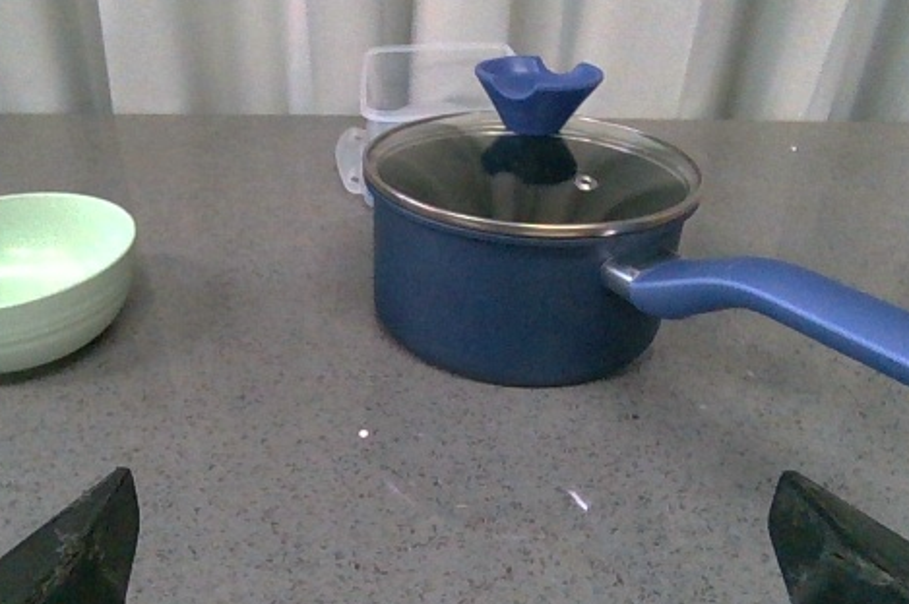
Looking at this frame, should the TCP go left to align with the green bowl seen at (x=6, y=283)? yes
Would a 530 mm advance of the TCP along its approach vector fall short of the green bowl? no
